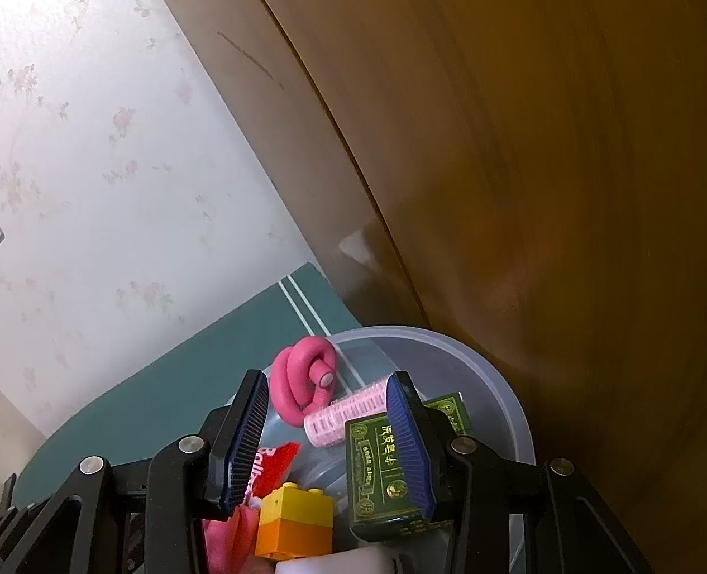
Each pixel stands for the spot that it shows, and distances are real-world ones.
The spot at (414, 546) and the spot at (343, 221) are 0.258 metres apart.
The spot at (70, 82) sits 0.366 metres from the camera.
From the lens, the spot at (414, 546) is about 0.140 metres away.
